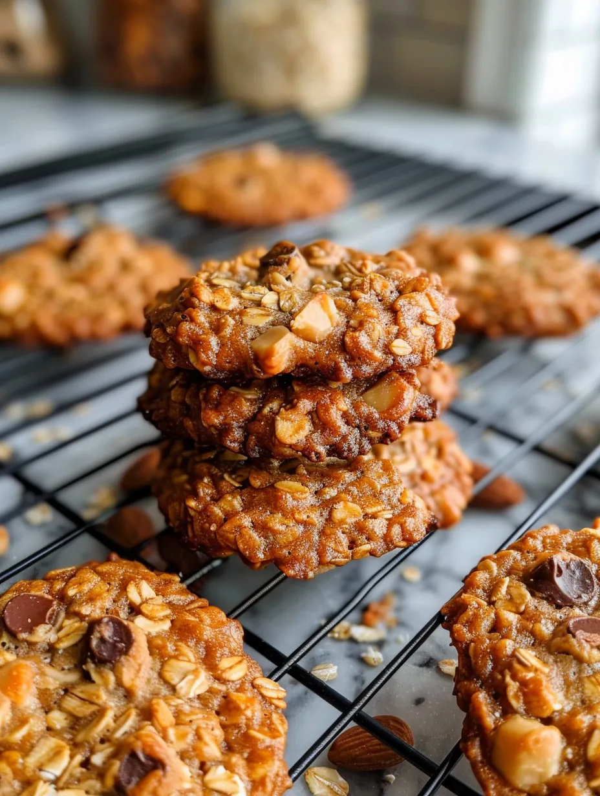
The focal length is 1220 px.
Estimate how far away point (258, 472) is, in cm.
28.6
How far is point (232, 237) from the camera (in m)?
0.48
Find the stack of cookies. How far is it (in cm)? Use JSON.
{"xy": [292, 404], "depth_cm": 27.1}
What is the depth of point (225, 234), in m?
0.49
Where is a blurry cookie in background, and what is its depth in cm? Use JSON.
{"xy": [259, 185], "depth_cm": 49.0}
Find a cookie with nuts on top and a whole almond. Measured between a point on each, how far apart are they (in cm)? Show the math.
Cookie with nuts on top: pixel (302, 314), depth ≈ 26.8 cm
Whole almond: pixel (369, 747), depth ≈ 26.5 cm
Offset in the image plane ≈ 9.5 cm
Depth offset = 26.8 - 26.5 = 0.3 cm
Straight-line distance = sqrt(offset in the image plane^2 + depth offset^2) = sqrt(9.5^2 + 0.3^2) = 9.5 cm
